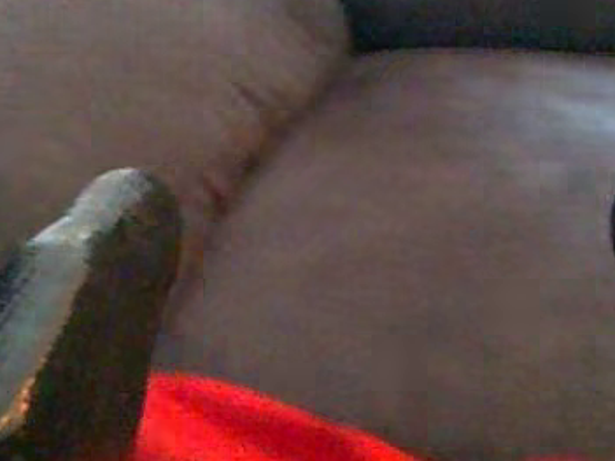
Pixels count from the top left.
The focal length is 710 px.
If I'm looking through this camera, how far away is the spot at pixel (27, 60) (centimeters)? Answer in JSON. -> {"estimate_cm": 34.6}
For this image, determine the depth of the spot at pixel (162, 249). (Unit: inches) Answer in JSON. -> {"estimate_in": 3.8}
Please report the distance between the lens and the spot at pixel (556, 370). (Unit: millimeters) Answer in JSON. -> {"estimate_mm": 323}
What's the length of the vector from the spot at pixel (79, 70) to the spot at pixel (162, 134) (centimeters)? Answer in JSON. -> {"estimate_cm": 5.3}
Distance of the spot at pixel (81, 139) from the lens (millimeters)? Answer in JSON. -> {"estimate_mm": 333}
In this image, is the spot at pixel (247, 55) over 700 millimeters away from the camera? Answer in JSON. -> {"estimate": false}
